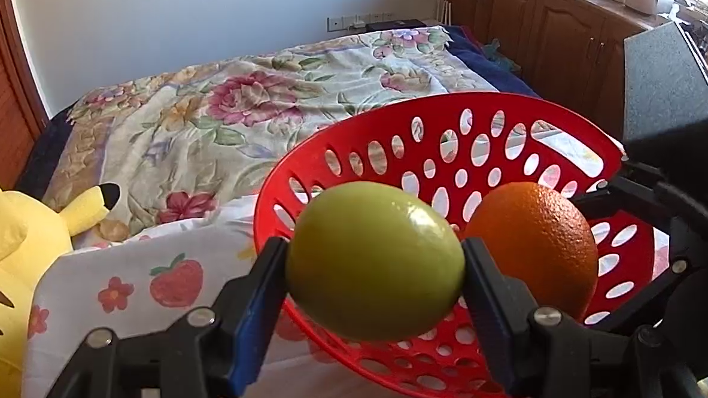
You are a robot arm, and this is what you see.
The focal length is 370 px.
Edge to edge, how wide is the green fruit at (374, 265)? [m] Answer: 0.049
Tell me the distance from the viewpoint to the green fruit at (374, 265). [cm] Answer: 9.0
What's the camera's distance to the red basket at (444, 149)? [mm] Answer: 310
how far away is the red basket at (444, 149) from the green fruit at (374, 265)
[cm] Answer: 23.0
